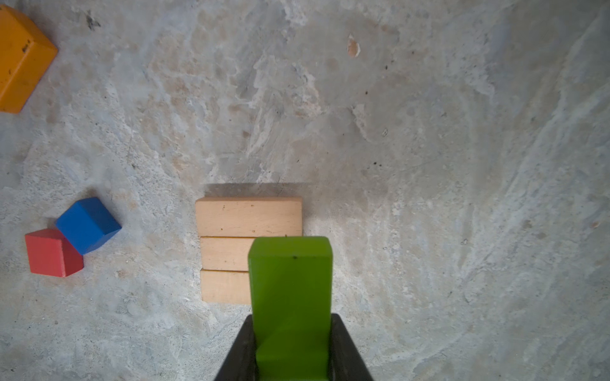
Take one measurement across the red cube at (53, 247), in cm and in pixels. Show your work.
Actual span: about 3.7 cm
Edge pixels: (50, 229), (58, 276)
Span in pixels = sqrt((58 - 50)^2 + (276 - 229)^2) = 48 px
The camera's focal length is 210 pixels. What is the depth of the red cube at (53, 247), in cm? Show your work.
Depth = focal length * actual span / span in pixels = 210 * 3.7 / 48 = 16.2 cm
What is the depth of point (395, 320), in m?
0.173
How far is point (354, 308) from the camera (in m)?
0.174
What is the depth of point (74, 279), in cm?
18.7
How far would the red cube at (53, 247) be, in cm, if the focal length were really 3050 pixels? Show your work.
Depth = focal length * actual span / span in pixels = 3050 * 3.7 / 48 = 235.1 cm
